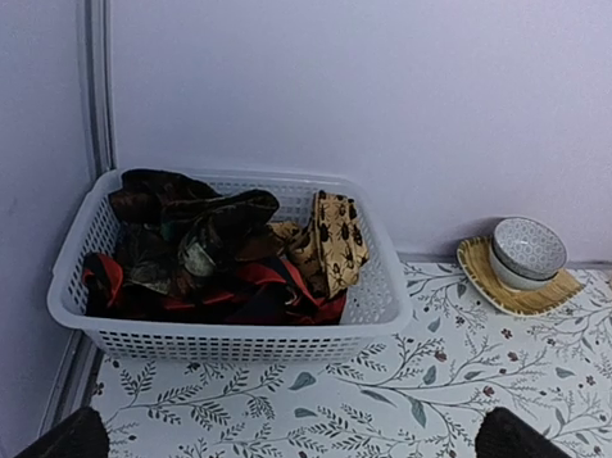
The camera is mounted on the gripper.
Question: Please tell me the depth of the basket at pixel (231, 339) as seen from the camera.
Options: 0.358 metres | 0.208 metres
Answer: 0.358 metres

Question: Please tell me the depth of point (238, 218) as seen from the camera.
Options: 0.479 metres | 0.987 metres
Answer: 0.479 metres

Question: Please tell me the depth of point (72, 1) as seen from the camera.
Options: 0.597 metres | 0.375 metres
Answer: 0.375 metres

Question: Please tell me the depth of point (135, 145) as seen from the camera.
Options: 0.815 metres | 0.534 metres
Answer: 0.534 metres

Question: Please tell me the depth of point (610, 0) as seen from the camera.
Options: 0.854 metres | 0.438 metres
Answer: 0.438 metres

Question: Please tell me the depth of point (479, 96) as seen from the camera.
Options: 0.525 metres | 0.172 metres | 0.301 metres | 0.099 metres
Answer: 0.525 metres

